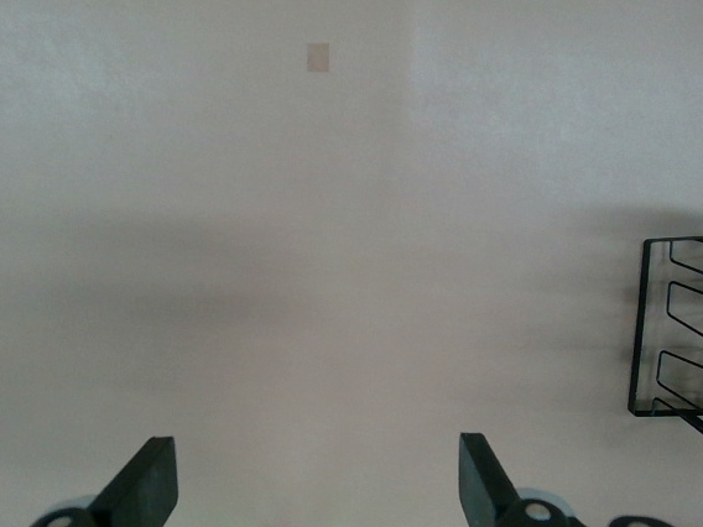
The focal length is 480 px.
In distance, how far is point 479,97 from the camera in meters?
0.527

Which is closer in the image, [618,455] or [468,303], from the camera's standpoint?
[468,303]

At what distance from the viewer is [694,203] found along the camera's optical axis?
55.0 centimetres

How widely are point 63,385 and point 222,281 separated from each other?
0.255 m

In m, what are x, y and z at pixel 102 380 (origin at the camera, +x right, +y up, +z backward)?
(-0.318, -0.149, -0.607)

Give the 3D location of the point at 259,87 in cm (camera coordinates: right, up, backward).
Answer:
(-10.2, 19.5, -52.8)

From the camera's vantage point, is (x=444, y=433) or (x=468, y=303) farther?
(x=444, y=433)

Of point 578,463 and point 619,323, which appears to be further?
point 578,463

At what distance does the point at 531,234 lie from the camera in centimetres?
56.0

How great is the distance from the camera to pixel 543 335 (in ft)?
1.927

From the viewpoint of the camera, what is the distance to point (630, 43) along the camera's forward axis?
514mm

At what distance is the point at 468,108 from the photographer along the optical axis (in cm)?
53.0

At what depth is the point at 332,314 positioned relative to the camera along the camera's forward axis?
584 millimetres

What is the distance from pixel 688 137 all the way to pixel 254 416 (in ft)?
2.006

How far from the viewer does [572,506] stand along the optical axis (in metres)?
0.637

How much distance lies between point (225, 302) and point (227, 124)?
0.686 feet

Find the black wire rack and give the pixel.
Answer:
[687,324]

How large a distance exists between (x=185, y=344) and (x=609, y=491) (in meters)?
0.587
